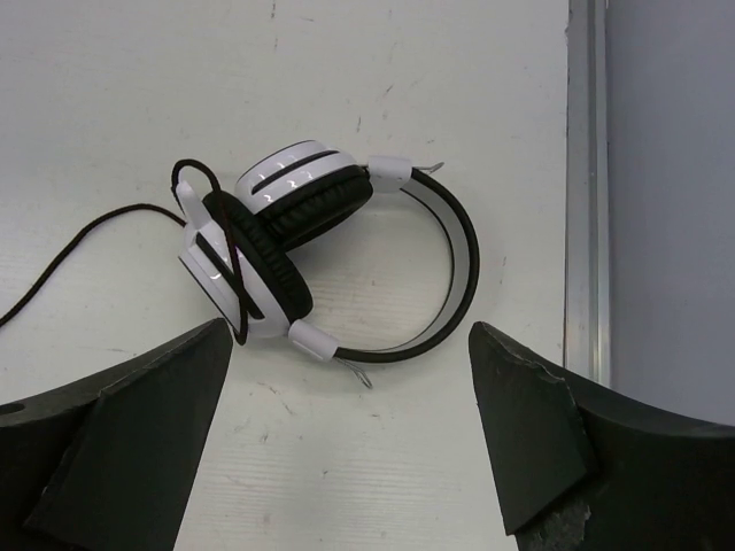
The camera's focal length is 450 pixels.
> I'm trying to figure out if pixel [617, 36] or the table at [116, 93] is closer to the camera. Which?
the table at [116, 93]
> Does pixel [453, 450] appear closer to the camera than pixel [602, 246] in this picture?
yes
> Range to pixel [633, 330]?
14.8 inches
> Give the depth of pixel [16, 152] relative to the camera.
13.9 inches
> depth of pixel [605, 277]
15.7 inches
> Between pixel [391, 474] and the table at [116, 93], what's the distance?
14.9 inches
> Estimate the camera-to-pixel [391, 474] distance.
13.2 inches
